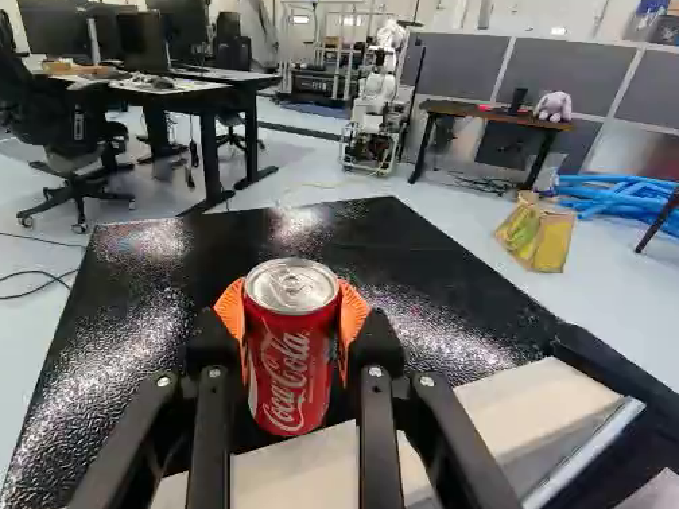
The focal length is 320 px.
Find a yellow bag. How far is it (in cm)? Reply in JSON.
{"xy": [536, 230], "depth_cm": 182.9}
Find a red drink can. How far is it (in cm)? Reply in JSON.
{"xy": [290, 291], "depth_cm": 17.4}
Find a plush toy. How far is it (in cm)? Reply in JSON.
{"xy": [554, 108], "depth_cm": 230.3}
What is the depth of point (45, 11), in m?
2.068
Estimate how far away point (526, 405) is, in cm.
23.9
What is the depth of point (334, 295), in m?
0.172
